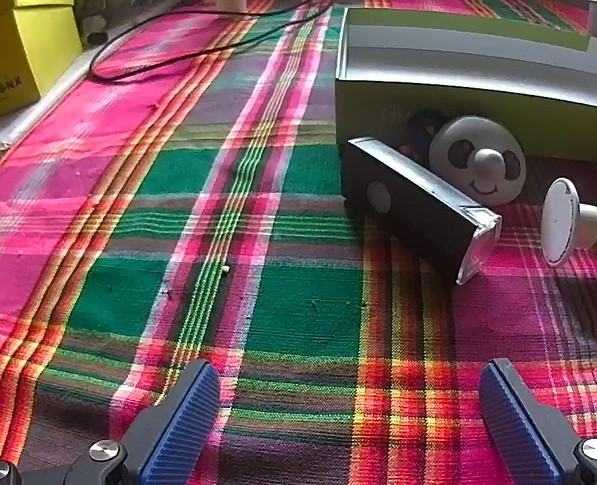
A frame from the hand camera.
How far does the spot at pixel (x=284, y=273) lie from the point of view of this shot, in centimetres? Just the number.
15.0
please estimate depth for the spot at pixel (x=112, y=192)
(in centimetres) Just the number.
19.7
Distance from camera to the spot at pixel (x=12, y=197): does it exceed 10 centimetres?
yes
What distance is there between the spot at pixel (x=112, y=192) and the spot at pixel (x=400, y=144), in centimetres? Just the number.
14.6
